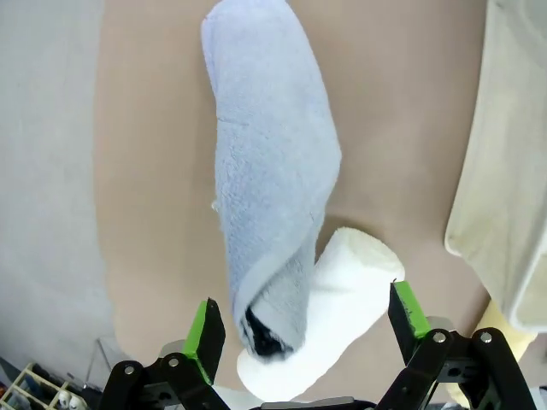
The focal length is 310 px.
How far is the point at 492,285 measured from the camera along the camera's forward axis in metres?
0.195

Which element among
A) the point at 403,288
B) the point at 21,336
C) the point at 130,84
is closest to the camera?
the point at 403,288

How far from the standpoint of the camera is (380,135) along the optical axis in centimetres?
26.4

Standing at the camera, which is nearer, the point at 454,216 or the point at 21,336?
the point at 454,216

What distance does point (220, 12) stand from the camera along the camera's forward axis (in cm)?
20.5

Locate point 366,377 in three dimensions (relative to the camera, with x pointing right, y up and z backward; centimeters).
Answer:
(13.3, -23.8, -37.8)

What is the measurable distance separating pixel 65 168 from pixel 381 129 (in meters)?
1.451

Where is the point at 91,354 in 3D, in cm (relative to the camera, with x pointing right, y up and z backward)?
(-127.6, -103.0, -175.6)

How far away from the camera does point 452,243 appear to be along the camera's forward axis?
0.273m

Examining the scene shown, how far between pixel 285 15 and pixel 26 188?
1.738m

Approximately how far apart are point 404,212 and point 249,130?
19.4 cm

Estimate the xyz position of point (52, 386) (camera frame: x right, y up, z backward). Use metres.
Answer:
(-1.953, -1.588, -1.918)

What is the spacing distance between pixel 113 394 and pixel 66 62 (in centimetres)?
147.0

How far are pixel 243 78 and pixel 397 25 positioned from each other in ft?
0.526

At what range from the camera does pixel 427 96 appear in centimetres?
24.5

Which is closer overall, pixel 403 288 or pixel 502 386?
pixel 502 386

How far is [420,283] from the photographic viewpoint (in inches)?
12.38

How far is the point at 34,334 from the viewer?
1.833 metres

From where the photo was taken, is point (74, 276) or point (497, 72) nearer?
point (497, 72)

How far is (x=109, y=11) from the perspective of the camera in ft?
0.785

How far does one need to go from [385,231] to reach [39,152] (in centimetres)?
159.3

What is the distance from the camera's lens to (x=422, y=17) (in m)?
0.219

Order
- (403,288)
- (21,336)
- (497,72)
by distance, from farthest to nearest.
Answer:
1. (21,336)
2. (497,72)
3. (403,288)
